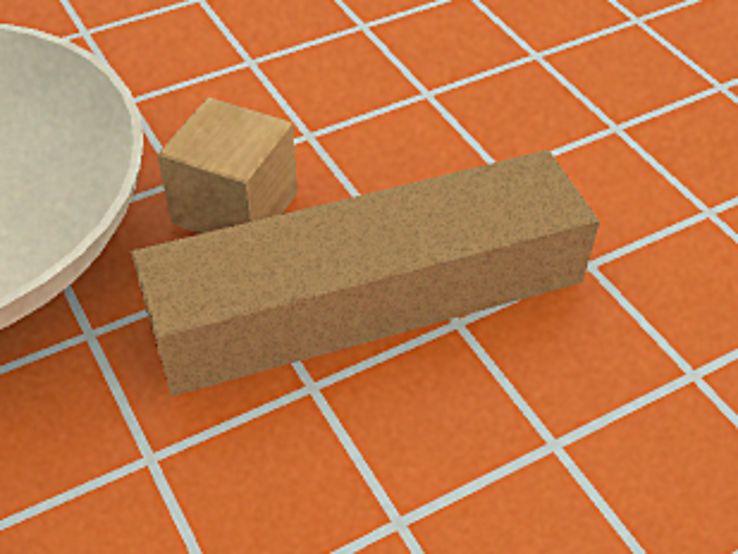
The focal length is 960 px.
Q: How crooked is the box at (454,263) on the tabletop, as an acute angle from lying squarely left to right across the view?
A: 20°
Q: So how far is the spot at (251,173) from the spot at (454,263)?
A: 7.0 centimetres
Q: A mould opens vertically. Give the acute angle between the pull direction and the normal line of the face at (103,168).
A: 43°
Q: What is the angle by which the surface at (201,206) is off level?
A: 90°
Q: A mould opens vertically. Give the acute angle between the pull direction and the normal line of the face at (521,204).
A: 0°
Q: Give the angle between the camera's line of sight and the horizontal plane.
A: 48°
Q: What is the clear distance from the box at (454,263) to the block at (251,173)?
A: 1.4 centimetres
